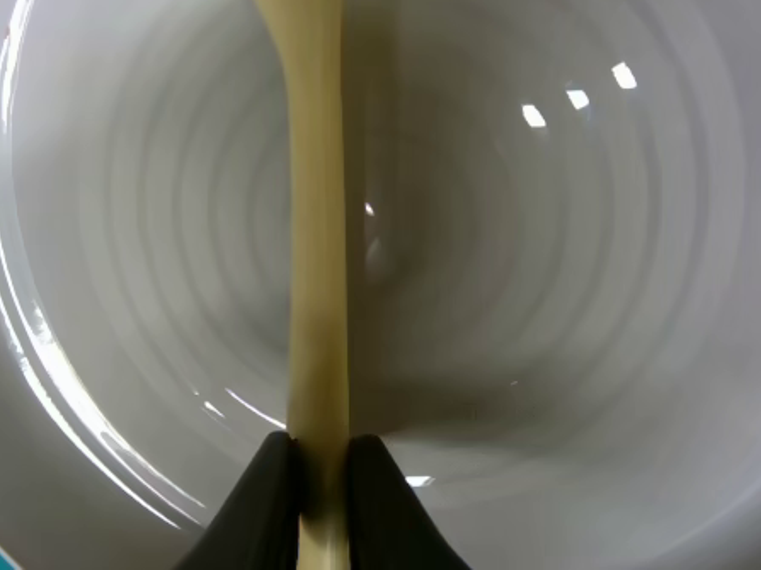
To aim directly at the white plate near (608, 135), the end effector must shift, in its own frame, up.
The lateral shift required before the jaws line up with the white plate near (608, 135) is 5 cm right.
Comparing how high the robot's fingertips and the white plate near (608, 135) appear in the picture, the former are lower.
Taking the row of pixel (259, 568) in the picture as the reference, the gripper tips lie above it.
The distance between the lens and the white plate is 9 cm.
